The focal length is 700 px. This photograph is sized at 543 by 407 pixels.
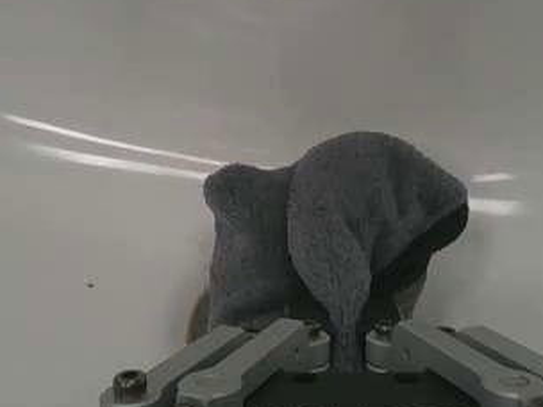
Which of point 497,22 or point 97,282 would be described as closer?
point 497,22

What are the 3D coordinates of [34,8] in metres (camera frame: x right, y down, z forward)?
(-0.091, -0.075, 0.265)

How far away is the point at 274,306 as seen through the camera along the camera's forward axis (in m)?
0.19

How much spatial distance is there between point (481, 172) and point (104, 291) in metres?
0.15

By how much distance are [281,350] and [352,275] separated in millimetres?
43

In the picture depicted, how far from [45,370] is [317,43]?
0.505 feet

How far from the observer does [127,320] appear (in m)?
0.27

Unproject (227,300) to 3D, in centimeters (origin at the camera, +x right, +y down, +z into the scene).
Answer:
(-1.2, 2.6, 19.2)

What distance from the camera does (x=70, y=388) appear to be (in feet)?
0.83

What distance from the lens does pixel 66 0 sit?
0.855ft

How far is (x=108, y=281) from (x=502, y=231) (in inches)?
5.97

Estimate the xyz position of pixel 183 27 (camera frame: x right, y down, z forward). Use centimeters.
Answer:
(-3.3, -6.6, 25.8)

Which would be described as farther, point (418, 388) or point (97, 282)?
point (97, 282)

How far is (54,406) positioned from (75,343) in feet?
0.07

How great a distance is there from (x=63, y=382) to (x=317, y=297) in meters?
0.12

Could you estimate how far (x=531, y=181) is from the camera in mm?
256

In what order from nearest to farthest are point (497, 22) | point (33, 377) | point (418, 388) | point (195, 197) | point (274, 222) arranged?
1. point (418, 388)
2. point (274, 222)
3. point (497, 22)
4. point (33, 377)
5. point (195, 197)

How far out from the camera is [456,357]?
5.33 inches

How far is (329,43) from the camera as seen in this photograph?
25.0 cm

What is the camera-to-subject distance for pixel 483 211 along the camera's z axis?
0.855 feet

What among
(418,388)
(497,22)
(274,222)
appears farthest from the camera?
(497,22)

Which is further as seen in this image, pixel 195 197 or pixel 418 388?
pixel 195 197

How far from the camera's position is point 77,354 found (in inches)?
10.27
